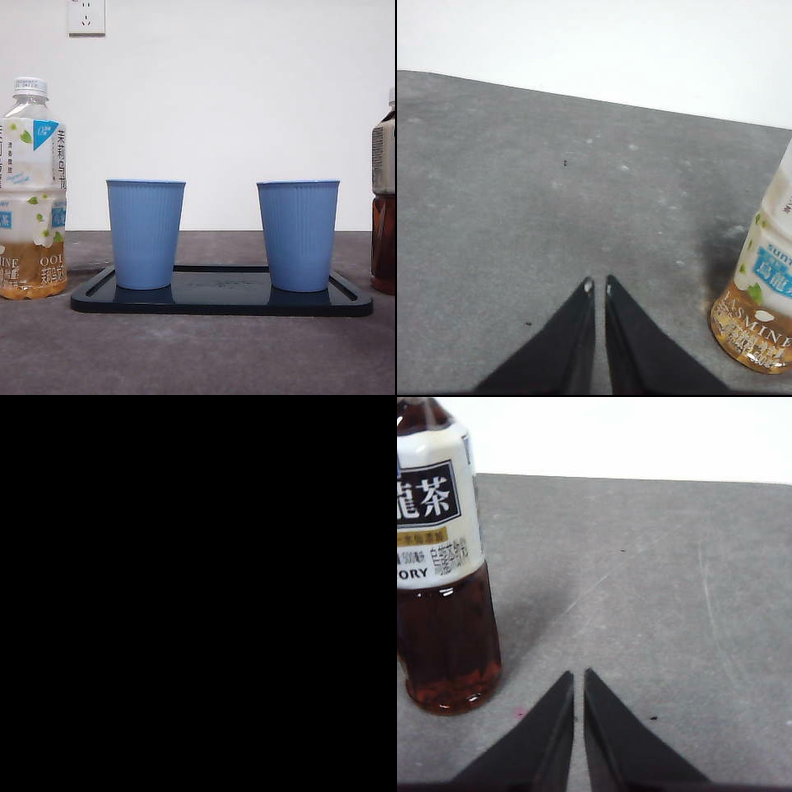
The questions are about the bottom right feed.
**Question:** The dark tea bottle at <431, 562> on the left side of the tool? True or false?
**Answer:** True.

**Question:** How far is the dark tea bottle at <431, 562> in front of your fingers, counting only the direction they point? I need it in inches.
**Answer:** Approx. 2.7 inches.

